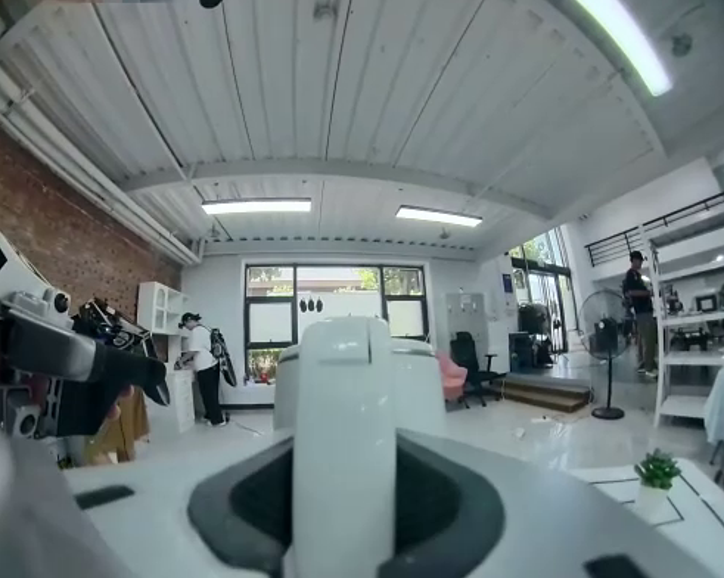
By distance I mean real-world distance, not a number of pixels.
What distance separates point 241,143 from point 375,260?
298.1 centimetres

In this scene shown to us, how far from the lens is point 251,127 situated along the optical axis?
5.351 feet

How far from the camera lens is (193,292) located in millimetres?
3363

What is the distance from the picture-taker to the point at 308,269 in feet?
13.71

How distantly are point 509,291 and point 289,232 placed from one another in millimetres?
4591

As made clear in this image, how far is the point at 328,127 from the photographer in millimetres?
1774

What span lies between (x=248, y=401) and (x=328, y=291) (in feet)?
7.96

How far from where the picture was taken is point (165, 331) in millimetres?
2354

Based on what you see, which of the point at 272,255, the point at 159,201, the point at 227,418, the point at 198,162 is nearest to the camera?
the point at 198,162

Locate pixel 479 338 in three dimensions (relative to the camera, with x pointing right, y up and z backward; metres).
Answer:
(2.129, -0.842, -3.688)

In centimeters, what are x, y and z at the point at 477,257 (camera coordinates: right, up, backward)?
(244.4, 71.8, -452.2)

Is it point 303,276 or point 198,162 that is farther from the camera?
point 303,276

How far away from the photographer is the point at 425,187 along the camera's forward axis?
93.47 inches

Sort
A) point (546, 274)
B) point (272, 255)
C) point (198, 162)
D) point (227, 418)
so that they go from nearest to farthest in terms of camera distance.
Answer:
point (198, 162) → point (227, 418) → point (272, 255) → point (546, 274)

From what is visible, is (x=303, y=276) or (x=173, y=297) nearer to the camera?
(x=173, y=297)

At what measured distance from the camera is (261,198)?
215.0 cm

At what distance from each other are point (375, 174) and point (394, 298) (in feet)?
8.38

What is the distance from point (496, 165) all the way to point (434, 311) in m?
2.69

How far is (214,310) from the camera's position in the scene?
341.7cm

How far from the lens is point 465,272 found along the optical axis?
445.4 cm

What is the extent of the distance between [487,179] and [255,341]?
4.29 metres

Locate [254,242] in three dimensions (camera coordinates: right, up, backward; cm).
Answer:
(-186.9, 85.0, -368.5)

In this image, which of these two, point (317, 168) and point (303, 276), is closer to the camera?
point (317, 168)
